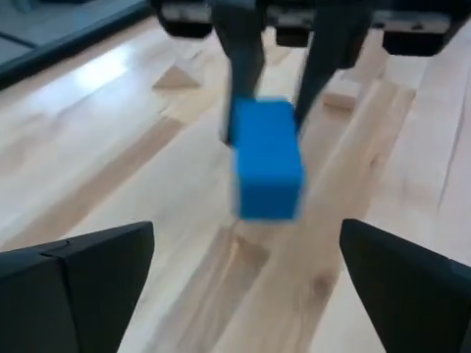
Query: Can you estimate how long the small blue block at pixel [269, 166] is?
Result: Approx. 6.1 centimetres
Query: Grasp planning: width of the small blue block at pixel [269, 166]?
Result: Approx. 2.7 centimetres
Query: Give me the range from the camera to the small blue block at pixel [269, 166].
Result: Approx. 13.1 centimetres
